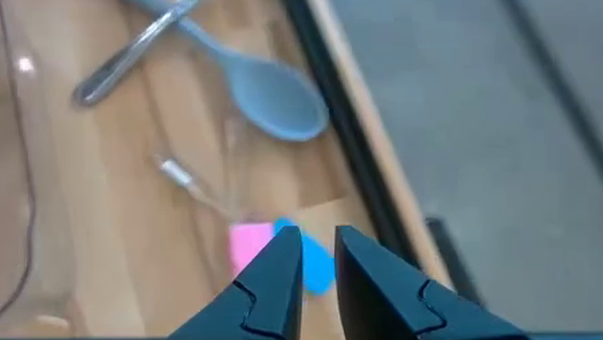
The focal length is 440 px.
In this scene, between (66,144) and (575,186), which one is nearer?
(66,144)

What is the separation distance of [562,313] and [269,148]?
1235 mm

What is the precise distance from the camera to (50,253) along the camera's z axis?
0.306m

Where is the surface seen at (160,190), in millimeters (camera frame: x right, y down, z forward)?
(-109, 15, 334)

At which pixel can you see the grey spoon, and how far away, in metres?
(265, 94), 0.355 metres

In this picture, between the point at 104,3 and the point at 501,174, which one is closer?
the point at 104,3

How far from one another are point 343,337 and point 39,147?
27.1cm

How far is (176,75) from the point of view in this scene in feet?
1.201

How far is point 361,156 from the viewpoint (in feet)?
1.161

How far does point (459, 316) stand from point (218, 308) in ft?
0.118

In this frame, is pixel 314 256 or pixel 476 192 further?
pixel 476 192

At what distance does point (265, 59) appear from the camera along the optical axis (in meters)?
0.362

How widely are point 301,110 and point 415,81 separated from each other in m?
1.132

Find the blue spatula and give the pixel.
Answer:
[314,269]

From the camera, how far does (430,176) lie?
4.272 feet

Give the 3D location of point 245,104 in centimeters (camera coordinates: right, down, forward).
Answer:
(-4.5, -5.2, 35.0)

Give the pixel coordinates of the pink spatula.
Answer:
(250, 245)

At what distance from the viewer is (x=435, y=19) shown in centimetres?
149.7

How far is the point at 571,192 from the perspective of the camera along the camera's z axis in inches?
54.14

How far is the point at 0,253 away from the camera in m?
0.301
